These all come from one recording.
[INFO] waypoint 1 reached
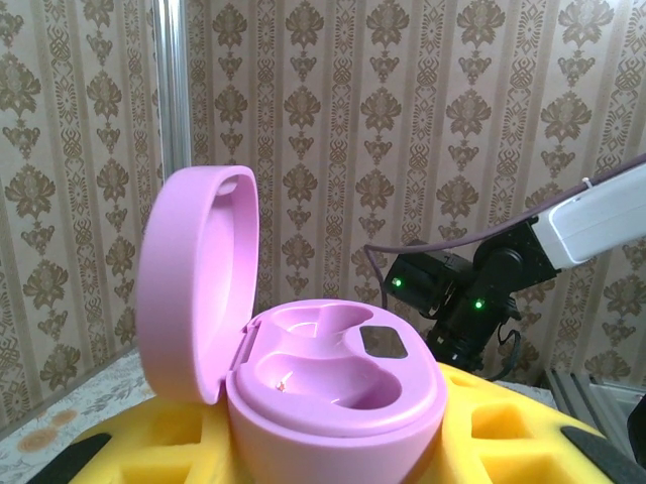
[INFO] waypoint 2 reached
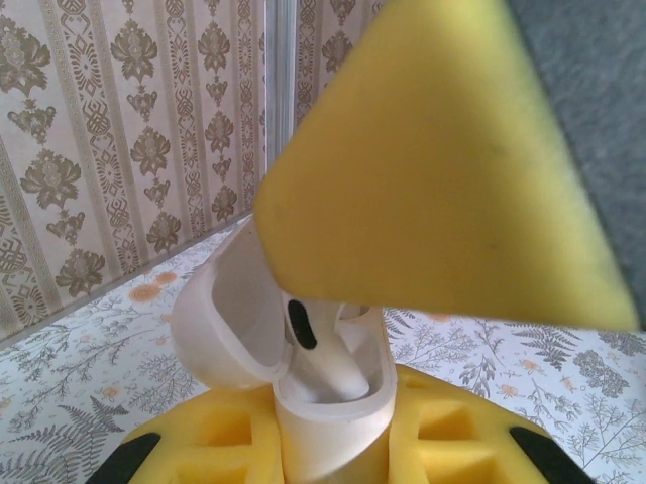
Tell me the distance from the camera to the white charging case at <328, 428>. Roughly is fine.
around 6 cm
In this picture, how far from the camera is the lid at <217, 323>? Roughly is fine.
around 5 cm
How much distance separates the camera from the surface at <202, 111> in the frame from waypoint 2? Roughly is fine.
around 64 cm
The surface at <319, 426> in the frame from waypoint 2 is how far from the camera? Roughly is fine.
around 6 cm
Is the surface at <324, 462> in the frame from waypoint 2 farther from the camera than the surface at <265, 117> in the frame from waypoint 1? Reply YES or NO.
NO
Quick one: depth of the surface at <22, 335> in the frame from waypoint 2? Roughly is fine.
around 47 cm
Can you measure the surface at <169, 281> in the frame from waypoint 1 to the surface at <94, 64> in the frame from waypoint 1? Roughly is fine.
around 69 cm
